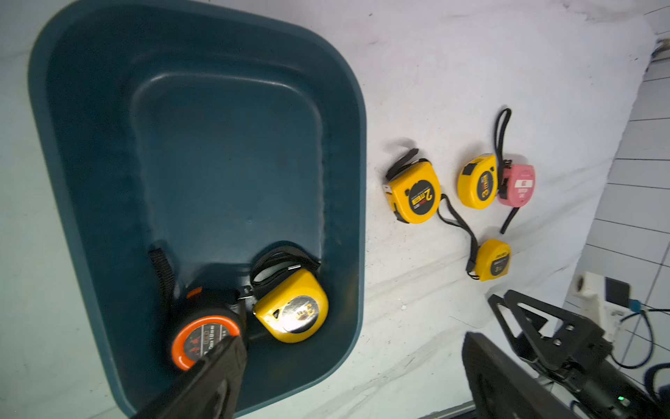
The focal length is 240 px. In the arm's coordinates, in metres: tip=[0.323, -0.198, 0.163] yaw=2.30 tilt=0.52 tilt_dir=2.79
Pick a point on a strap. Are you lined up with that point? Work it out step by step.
Strap: pixel (459, 223)
Going straight down, the gripper lands at: (275, 233)
Offset right in the picture: about 0.246 m
Offset up in the picture: about -0.021 m, ignoring height (the point only appears above the landing spot because of the viewpoint)
Picture right, in the arm's axes = (cos(yaw), sin(yaw)) = (cos(2.30), sin(2.30)) = (-0.666, 0.746)
Picture up, in the arm's axes = (-sin(yaw), cos(yaw)) = (-0.746, -0.666)
Move = offset right * picture right + offset up * picture up = 0.246 * (-0.666, 0.746) + (-0.021) * (-0.746, -0.666) = (-0.148, 0.198) m
Target = tip + move = (0.323, -0.198) + (-0.148, 0.198) = (0.175, 0.000) m
Length of the move = sqrt((-0.148)^2 + 0.198^2) = 0.247 m
Lined up (within 0.02 m)? 0.247 >= 0.02, so no
